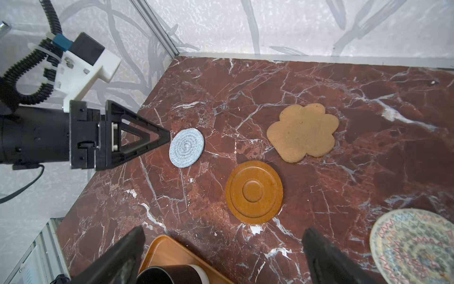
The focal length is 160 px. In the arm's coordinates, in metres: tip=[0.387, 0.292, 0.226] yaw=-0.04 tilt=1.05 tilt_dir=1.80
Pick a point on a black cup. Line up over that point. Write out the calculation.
Black cup: at (172, 274)
Spot straight below the gripper: (272, 239)
Offset right in the picture ≈ -0.124 m
Offset up in the picture ≈ -0.038 m
Picture right, in the arm's axes = (cos(yaw), sin(yaw)) = (cos(-0.04), sin(-0.04)) = (0.999, -0.040)
Picture up, in the arm's axes = (-sin(yaw), cos(yaw)) = (0.040, 0.999)
Move = offset right × picture right + offset up × picture up = -0.124 × (0.999, -0.040) + (-0.038) × (0.040, 0.999) = (-0.125, -0.033) m
Goal = tip + move = (0.387, 0.292) + (-0.125, -0.033) = (0.262, 0.259) m
Length of the move = √((-0.125)² + (-0.033)²) = 0.129 m
Lined up already (within 0.02 m)? 0.129 ≥ 0.02, so no
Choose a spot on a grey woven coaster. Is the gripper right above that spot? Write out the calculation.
Grey woven coaster: at (186, 144)
Spot straight below the gripper: (272, 239)
Offset right in the picture ≈ -0.185 m
Offset up in the picture ≈ 0.206 m
Picture right, in the arm's axes = (cos(yaw), sin(yaw)) = (cos(-0.04), sin(-0.04)) = (0.999, -0.040)
Picture up, in the arm's axes = (-sin(yaw), cos(yaw)) = (0.040, 0.999)
Move = offset right × picture right + offset up × picture up = -0.185 × (0.999, -0.040) + 0.206 × (0.040, 0.999) = (-0.177, 0.213) m
Goal = tip + move = (0.387, 0.292) + (-0.177, 0.213) = (0.210, 0.505) m
Length of the move = √((-0.177)² + 0.213²) = 0.277 m
Lined up (within 0.02 m)? 0.277 ≥ 0.02, so no
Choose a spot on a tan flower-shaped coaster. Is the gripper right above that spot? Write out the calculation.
Tan flower-shaped coaster: at (300, 135)
Spot straight below the gripper: (272, 239)
Offset right in the picture ≈ 0.079 m
Offset up in the picture ≈ 0.164 m
Picture right, in the arm's axes = (cos(yaw), sin(yaw)) = (cos(-0.04), sin(-0.04)) = (0.999, -0.040)
Picture up, in the arm's axes = (-sin(yaw), cos(yaw)) = (0.040, 0.999)
Move = offset right × picture right + offset up × picture up = 0.079 × (0.999, -0.040) + 0.164 × (0.040, 0.999) = (0.085, 0.161) m
Goal = tip + move = (0.387, 0.292) + (0.085, 0.161) = (0.472, 0.453) m
Length of the move = √(0.085² + 0.161²) = 0.182 m
Lined up (within 0.02 m)? 0.182 ≥ 0.02, so no
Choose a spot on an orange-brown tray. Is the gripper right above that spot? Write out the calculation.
Orange-brown tray: at (166, 252)
Spot straight below the gripper: (272, 239)
Offset right in the picture ≈ -0.214 m
Offset up in the picture ≈ -0.020 m
Picture right, in the arm's axes = (cos(yaw), sin(yaw)) = (cos(-0.04), sin(-0.04)) = (0.999, -0.040)
Picture up, in the arm's axes = (-sin(yaw), cos(yaw)) = (0.040, 0.999)
Move = offset right × picture right + offset up × picture up = -0.214 × (0.999, -0.040) + (-0.020) × (0.040, 0.999) = (-0.215, -0.011) m
Goal = tip + move = (0.387, 0.292) + (-0.215, -0.011) = (0.172, 0.281) m
Length of the move = √((-0.215)² + (-0.011)²) = 0.215 m
Lined up (within 0.02 m)? 0.215 ≥ 0.02, so no
